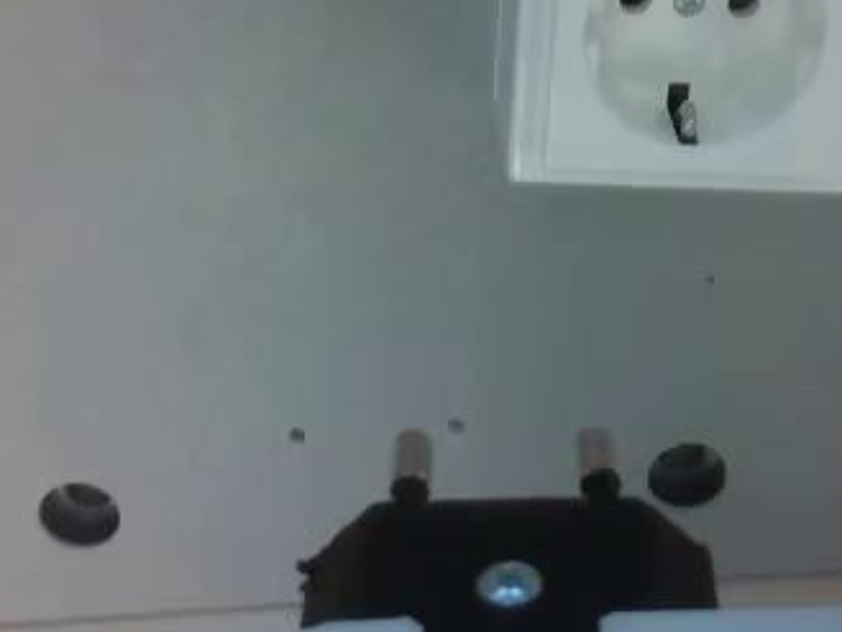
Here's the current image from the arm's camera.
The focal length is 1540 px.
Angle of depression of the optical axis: 60°
